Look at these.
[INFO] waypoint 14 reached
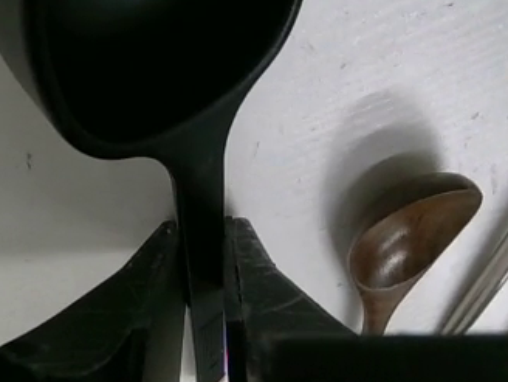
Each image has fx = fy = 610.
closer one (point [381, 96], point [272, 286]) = point [272, 286]
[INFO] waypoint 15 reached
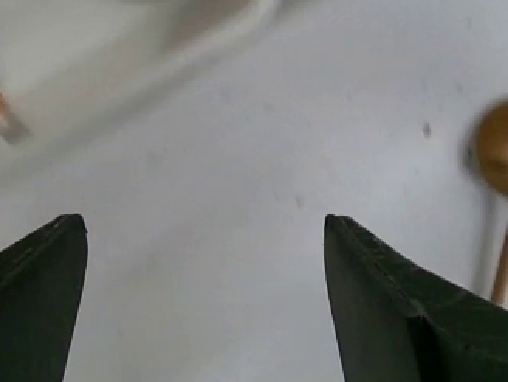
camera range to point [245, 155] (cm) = 28.9
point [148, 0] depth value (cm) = 25.4
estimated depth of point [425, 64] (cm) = 28.8
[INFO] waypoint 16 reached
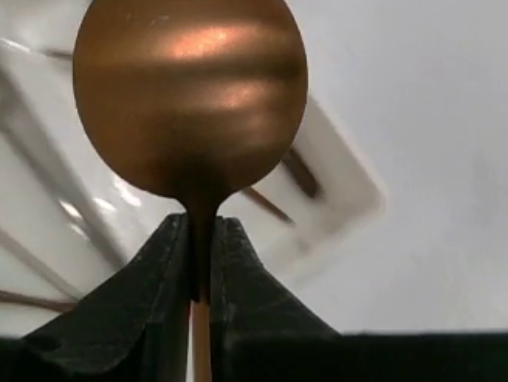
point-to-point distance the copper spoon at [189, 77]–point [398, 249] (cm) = 36.5
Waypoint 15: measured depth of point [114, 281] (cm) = 29.9
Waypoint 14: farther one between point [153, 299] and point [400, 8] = point [400, 8]
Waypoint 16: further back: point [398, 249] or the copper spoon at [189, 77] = point [398, 249]
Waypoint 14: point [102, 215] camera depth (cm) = 13.7
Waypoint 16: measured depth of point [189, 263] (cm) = 13.3
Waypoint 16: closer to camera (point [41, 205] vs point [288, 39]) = point [288, 39]
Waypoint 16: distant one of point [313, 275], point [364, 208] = point [313, 275]
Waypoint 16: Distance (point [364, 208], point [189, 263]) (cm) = 25.1
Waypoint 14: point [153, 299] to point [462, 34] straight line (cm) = 8.3
